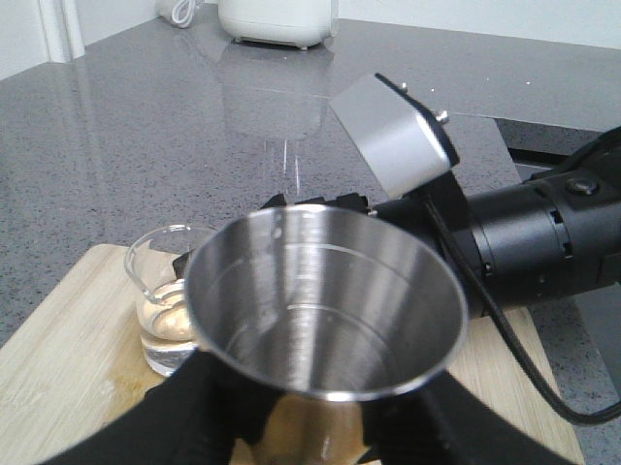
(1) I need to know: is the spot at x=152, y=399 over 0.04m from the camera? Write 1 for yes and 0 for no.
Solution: 1
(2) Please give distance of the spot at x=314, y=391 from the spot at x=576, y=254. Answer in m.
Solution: 0.184m
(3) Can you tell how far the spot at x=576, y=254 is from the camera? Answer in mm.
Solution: 212mm
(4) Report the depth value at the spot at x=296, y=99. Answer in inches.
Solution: 25.7in
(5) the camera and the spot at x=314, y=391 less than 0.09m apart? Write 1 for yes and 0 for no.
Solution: 1
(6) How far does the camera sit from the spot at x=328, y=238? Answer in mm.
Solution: 109mm
